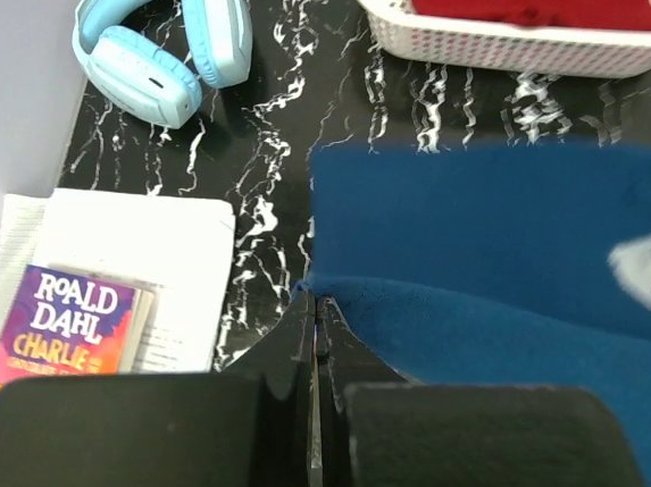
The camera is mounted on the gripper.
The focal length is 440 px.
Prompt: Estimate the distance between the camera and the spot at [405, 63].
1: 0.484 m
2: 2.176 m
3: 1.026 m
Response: 1: 0.484 m

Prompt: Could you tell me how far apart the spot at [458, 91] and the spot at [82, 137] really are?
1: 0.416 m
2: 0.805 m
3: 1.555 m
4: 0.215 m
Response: 1: 0.416 m

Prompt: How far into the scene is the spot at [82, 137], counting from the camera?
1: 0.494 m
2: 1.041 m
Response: 1: 0.494 m

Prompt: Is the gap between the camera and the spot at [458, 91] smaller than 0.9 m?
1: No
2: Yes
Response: 2: Yes

